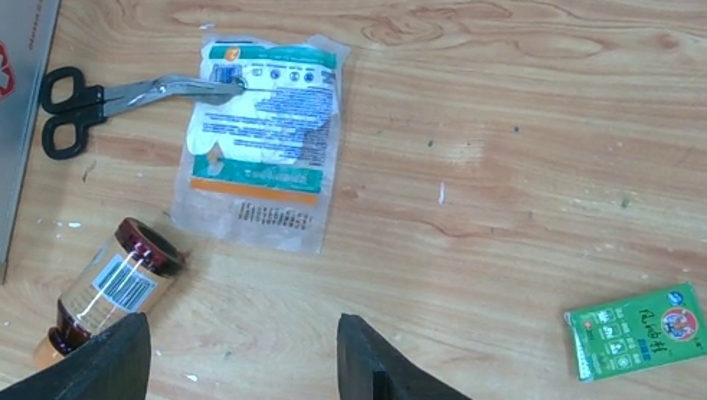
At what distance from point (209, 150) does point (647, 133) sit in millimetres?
239

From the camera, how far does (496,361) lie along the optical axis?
332mm

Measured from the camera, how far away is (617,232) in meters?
0.338

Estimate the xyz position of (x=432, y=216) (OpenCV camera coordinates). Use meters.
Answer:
(0.042, 0.010, 0.351)

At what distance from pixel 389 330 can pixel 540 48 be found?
6.91 inches

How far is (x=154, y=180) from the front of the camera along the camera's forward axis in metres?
0.376

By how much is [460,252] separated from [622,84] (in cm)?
12.3

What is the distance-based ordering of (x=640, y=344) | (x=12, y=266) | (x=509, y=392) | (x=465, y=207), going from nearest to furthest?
(x=640, y=344)
(x=509, y=392)
(x=465, y=207)
(x=12, y=266)

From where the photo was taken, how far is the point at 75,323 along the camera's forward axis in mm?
320

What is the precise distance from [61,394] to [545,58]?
1.082 ft

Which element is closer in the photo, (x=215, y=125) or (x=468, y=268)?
(x=468, y=268)

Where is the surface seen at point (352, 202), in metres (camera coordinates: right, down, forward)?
(-0.002, 0.002, 0.358)

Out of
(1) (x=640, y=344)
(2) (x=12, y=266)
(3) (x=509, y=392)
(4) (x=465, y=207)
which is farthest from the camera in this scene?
(2) (x=12, y=266)

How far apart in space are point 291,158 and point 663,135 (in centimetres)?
19.5

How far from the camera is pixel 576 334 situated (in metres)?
0.314

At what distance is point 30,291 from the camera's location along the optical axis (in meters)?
0.372

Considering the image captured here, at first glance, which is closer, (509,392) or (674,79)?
(509,392)

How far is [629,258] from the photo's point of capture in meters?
0.335

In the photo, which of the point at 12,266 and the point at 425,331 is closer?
the point at 425,331

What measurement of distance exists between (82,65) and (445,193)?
9.83 inches

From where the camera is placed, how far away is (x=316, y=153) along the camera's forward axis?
1.189 feet

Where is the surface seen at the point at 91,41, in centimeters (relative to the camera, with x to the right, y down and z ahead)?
(-17.5, -10.7, 40.1)

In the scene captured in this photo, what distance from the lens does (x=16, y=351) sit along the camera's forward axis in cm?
36.5
